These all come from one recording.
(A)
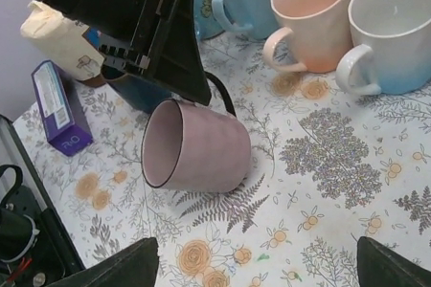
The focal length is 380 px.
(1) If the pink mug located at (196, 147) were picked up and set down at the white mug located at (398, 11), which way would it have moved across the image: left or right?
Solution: right
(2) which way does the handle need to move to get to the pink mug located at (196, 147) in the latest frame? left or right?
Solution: left
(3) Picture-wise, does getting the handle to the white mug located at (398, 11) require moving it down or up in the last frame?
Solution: up
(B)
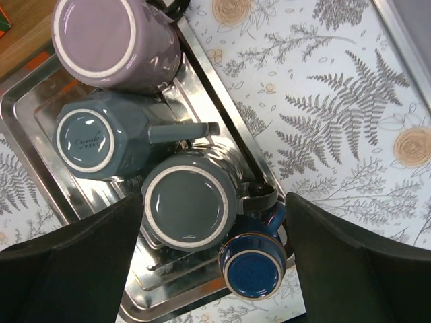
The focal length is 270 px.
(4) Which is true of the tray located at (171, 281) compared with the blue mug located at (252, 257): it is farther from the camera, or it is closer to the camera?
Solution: farther
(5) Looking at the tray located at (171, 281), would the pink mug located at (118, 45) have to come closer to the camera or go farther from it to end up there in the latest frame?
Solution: farther
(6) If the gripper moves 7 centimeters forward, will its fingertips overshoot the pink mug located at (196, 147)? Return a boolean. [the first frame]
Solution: false
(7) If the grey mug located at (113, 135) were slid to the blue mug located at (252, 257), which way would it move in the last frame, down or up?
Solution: down
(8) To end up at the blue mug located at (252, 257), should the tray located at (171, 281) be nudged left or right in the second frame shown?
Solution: right
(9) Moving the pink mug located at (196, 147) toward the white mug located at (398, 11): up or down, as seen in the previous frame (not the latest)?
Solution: up
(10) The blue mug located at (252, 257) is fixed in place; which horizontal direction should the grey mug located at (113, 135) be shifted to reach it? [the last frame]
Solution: right
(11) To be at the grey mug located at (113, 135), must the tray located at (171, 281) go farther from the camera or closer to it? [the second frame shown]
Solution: closer
